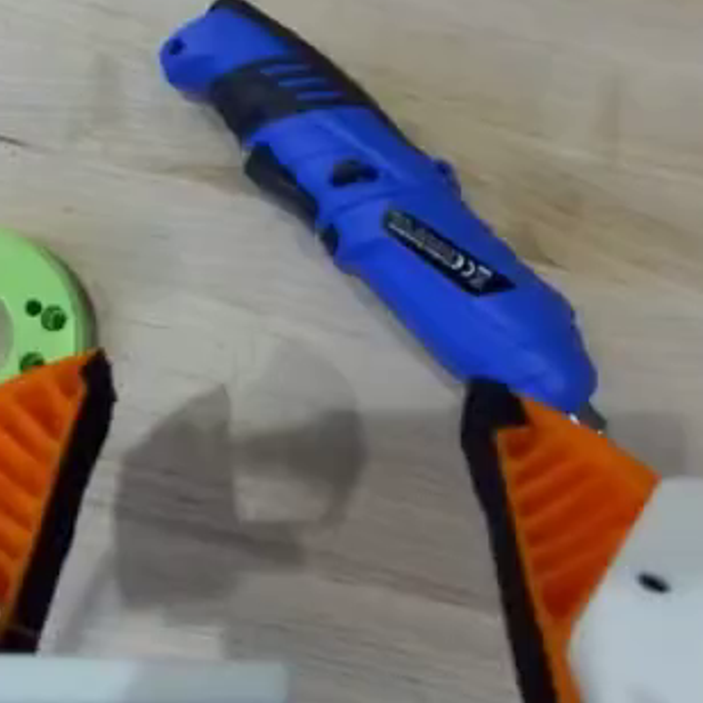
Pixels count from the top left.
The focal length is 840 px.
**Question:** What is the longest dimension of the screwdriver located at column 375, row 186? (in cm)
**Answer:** 20.3

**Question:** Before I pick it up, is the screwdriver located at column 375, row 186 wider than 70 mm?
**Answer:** no

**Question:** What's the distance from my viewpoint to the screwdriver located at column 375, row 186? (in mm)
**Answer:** 296

